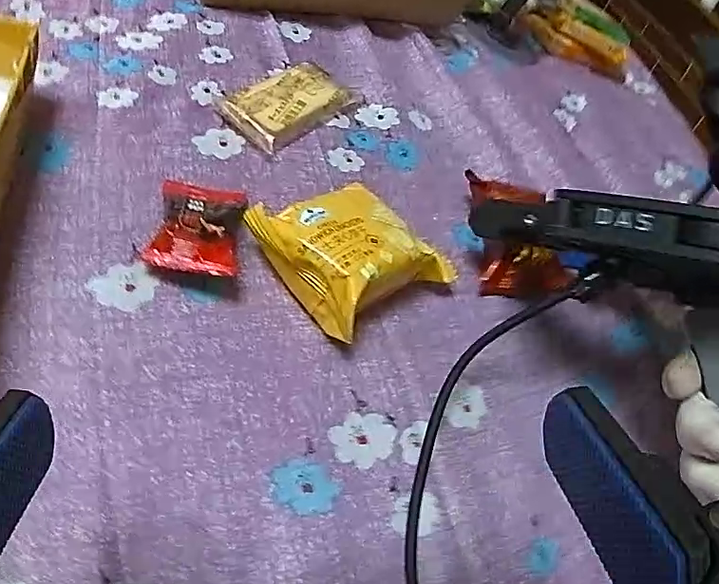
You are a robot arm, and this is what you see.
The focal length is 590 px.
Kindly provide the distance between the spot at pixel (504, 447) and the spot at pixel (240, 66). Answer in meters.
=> 0.250
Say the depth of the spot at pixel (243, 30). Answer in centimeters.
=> 34.2
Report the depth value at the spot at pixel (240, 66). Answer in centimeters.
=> 32.0
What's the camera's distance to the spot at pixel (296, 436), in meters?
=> 0.204
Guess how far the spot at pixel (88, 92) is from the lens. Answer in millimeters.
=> 261
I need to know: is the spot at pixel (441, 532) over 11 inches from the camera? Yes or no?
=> No.
